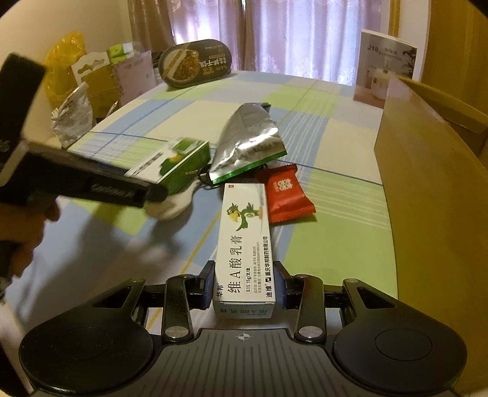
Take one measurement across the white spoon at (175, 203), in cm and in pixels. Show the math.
Real size ≈ 2.3 cm
Opposite edges: (171, 195), (180, 214)
Apparent size = √((180 − 171)² + (214 − 195)²) = 21 px
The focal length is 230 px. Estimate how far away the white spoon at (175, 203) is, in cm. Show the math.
Depth = focal length × real size / apparent size = 230 × 2.3 / 21 = 25.2 cm
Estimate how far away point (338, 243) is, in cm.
20.0
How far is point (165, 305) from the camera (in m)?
0.07
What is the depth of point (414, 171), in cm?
15.9
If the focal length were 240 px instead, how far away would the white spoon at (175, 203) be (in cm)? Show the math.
Depth = focal length × real size / apparent size = 240 × 2.3 / 21 = 26.3 cm
